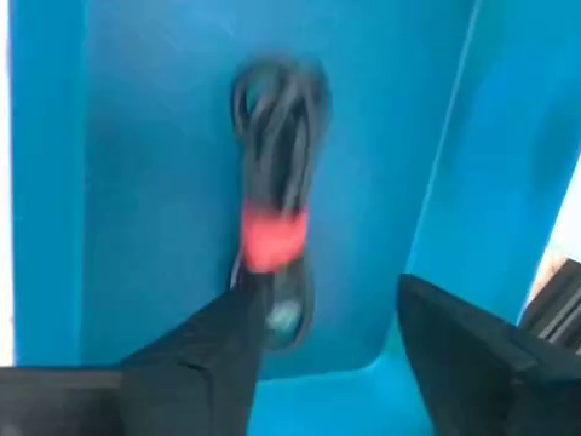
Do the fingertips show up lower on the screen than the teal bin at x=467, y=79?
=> yes
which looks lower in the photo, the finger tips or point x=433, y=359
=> point x=433, y=359
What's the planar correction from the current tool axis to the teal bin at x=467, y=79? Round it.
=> 8cm to the right / 5cm up
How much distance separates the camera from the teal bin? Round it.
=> approx. 19cm
